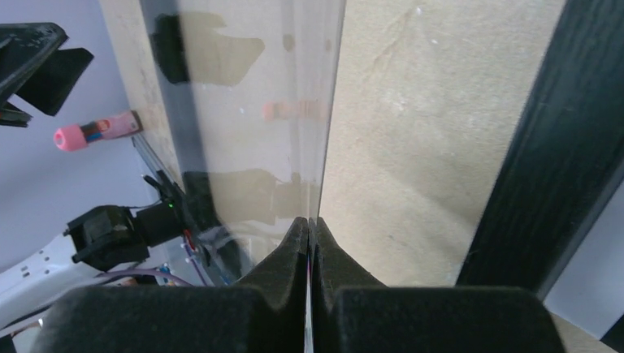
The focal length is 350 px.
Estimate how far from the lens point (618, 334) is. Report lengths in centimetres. Point (618, 334) has a depth from the camera of 10.1 cm.
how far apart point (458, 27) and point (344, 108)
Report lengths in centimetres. From point (458, 27) to point (344, 108) it is 6.8 cm.
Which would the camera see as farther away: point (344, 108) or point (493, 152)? Of point (344, 108) and point (493, 152), the more distant from the viewpoint is point (344, 108).
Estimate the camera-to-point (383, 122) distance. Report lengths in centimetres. Point (383, 122) is at a depth of 15.3 cm.
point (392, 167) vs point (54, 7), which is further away Comparing point (392, 167) with point (54, 7), the object at greater depth is point (54, 7).
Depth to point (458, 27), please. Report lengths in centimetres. Along the camera's viewing axis, point (458, 27) is 11.2 cm out.
